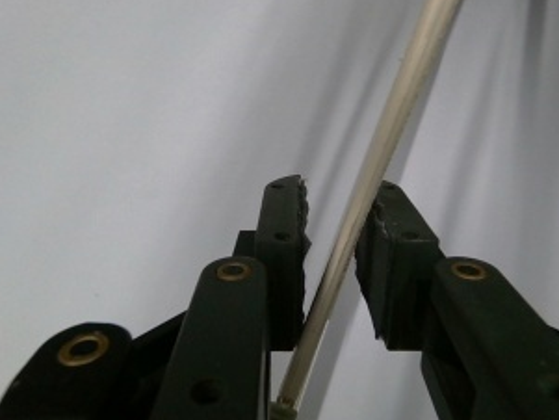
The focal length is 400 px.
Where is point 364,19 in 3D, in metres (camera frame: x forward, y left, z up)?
(0.230, -0.050, 0.110)

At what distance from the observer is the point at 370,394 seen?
155 mm

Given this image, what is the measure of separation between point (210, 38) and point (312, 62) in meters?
0.063

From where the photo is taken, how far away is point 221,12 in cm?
24.6

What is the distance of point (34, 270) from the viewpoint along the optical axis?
19.4cm

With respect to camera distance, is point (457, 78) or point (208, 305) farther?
point (457, 78)

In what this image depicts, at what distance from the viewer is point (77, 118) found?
0.227 metres

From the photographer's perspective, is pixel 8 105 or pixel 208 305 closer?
pixel 208 305

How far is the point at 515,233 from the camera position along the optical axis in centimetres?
17.3

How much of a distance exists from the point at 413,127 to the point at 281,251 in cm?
14.2

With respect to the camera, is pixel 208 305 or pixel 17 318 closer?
pixel 208 305

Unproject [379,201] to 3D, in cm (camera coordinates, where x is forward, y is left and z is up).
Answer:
(9.9, -2.5, 0.2)

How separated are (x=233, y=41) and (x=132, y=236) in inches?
4.90

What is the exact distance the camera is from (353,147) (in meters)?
0.199

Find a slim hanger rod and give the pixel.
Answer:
[394,108]

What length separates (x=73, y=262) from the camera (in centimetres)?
19.3

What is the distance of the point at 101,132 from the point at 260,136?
87mm

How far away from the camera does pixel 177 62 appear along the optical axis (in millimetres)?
234
